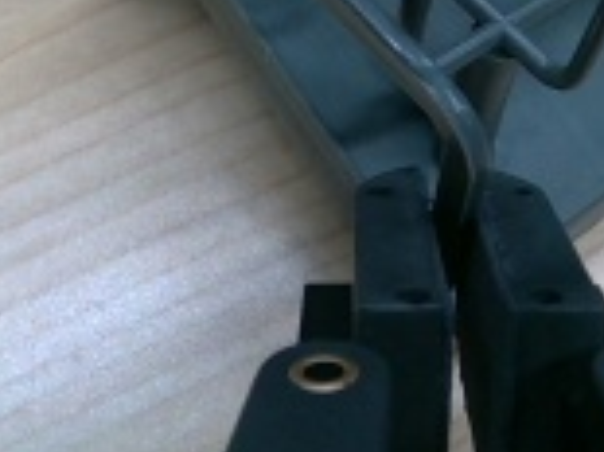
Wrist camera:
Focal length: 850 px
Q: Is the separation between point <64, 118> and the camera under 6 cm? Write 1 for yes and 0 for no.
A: 0
